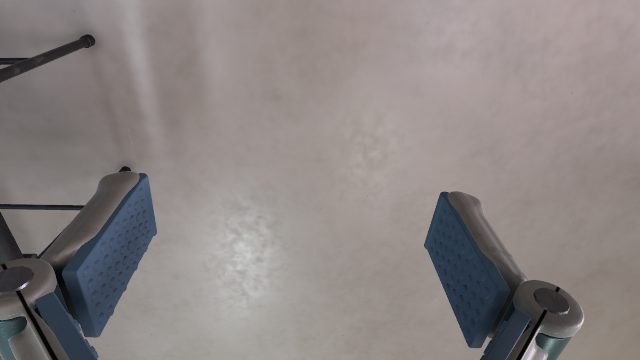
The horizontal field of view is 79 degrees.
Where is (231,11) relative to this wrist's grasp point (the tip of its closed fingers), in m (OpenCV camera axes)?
(-0.215, -0.435, 0.843)

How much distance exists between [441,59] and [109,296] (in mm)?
1094

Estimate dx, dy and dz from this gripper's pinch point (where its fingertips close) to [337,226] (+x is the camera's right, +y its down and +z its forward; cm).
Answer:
(7.0, 15.2, 122.3)

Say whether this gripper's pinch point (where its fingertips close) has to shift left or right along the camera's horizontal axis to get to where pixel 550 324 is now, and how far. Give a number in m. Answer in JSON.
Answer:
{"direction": "right", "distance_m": 0.060}

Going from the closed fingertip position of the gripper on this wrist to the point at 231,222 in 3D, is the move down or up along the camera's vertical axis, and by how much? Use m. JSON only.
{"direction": "down", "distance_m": 0.135}

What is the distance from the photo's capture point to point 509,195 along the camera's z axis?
131.3cm

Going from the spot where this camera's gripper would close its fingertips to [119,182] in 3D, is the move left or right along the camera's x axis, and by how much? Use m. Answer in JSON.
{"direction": "left", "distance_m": 0.052}

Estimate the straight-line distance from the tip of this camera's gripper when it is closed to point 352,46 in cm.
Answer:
97.5

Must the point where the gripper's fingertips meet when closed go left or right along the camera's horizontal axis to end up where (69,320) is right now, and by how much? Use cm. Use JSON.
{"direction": "left", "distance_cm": 4.2}

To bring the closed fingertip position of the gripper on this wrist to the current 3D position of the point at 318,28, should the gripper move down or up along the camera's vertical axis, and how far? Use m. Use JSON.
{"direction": "up", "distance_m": 0.403}

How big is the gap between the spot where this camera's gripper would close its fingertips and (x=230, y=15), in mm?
974

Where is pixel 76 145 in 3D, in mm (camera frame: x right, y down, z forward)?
(-727, -103, 1160)

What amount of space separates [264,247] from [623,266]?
1391 mm

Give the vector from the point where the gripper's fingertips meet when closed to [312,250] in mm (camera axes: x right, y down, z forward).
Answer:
(-19, 246, 1279)

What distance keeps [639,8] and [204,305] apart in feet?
5.543

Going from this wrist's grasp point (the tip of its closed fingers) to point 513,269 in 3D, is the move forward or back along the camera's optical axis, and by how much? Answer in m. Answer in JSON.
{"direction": "back", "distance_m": 0.033}

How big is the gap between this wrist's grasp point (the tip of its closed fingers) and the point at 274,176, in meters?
1.114

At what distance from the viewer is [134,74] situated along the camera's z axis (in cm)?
105.4

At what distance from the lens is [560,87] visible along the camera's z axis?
1115mm

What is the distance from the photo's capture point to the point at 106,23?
3.226ft
